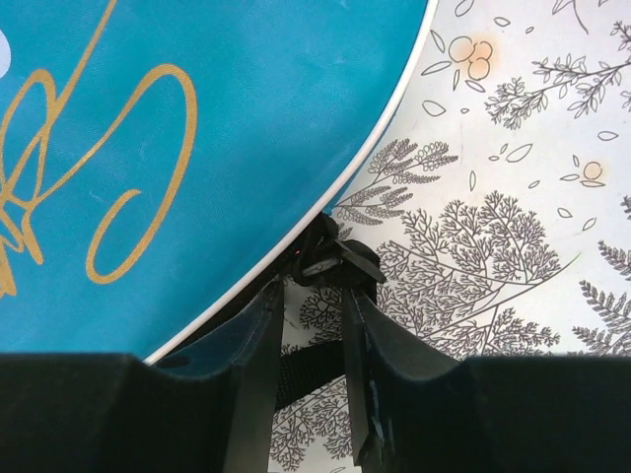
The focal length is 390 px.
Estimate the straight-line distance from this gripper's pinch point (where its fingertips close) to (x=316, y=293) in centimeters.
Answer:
0.6

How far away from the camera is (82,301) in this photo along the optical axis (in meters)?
0.141

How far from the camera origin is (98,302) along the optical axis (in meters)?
0.140

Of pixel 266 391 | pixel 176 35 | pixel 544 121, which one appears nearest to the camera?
pixel 266 391

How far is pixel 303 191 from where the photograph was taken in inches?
5.18

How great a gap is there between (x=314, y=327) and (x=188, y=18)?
120 mm

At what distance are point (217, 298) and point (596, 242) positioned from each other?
0.507 ft

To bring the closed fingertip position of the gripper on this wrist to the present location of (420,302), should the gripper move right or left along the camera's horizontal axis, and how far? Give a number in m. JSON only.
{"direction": "right", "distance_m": 0.044}

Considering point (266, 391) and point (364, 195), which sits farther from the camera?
point (364, 195)

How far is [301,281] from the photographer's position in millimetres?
145

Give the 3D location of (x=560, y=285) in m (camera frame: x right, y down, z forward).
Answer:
(0.103, 0.019, 0.162)

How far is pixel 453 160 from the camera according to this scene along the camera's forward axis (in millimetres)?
147

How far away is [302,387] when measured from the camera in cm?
16.0

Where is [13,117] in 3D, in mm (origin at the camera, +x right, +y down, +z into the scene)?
(-103, -42, 130)

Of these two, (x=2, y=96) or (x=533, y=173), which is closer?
(x=2, y=96)

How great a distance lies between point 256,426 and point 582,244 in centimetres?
15.0

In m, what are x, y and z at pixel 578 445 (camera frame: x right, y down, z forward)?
(0.020, 0.016, 0.029)

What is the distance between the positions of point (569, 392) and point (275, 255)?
0.110 m

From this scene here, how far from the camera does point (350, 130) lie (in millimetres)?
129

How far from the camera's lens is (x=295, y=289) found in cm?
15.4

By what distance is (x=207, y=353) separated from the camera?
0.080 m

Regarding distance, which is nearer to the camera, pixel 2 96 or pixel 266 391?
pixel 266 391

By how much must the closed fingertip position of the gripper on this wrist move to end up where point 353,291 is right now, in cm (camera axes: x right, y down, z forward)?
(1.4, -0.2, -2.0)

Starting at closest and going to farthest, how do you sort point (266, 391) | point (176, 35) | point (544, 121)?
point (266, 391), point (176, 35), point (544, 121)

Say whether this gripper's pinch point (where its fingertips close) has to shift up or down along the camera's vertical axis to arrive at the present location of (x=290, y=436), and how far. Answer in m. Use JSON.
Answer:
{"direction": "down", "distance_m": 0.066}

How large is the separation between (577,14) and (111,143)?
173mm

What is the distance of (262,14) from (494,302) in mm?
140
